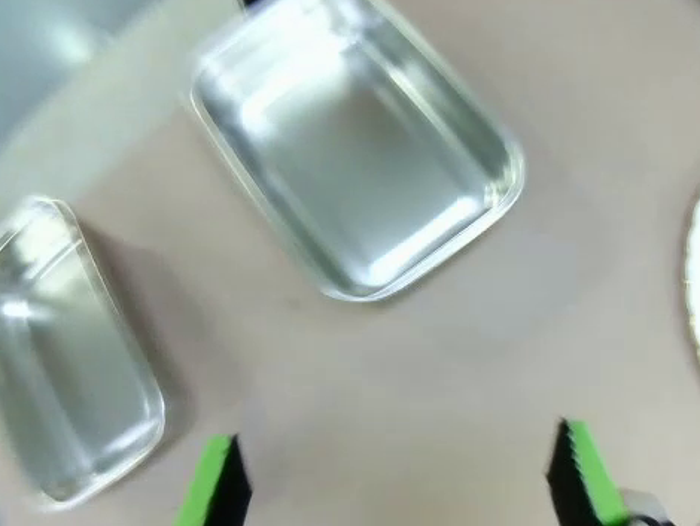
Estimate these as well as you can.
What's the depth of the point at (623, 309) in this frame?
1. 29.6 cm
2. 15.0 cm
1
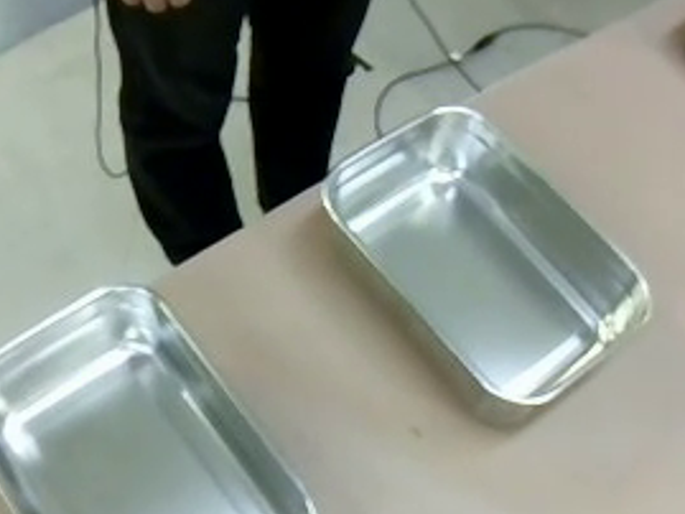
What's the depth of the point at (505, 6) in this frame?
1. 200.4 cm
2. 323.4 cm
1
